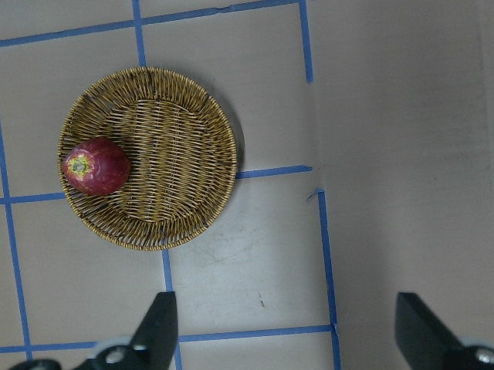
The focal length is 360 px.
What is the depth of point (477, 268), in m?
0.51
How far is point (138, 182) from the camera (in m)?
0.53
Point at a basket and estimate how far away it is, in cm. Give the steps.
Position in the image: (178, 146)
Edge pixels: (148, 67), (148, 250)
Size in pixels = 250 - 67 = 183 px
Physical size ≈ 25.2 cm
Depth = focal length · physical size / size in pixels = 360 · 25.2 / 183 = 49.6 cm
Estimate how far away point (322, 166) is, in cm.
51.5
